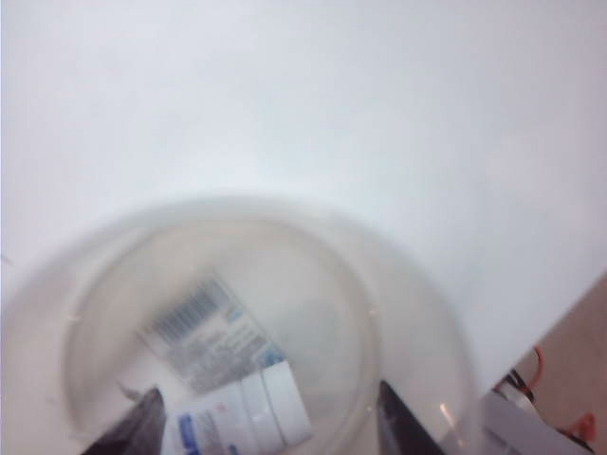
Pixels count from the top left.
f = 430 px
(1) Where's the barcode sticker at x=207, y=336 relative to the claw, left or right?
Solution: Left
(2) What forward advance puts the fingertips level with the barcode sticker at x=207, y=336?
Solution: Roughly 78 millimetres
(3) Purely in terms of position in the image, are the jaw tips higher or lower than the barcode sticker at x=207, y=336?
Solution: Lower
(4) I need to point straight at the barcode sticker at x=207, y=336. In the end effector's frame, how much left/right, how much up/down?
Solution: Left: 37 millimetres, then down: 54 millimetres
